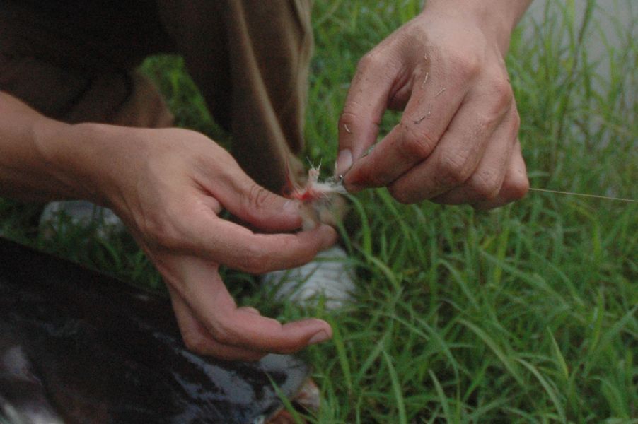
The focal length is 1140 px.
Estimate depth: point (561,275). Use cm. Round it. 102 centimeters
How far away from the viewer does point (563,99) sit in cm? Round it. 121 centimeters
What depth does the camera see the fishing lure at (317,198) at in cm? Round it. 83 centimeters
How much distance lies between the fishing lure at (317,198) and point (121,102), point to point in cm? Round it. 33 centimeters
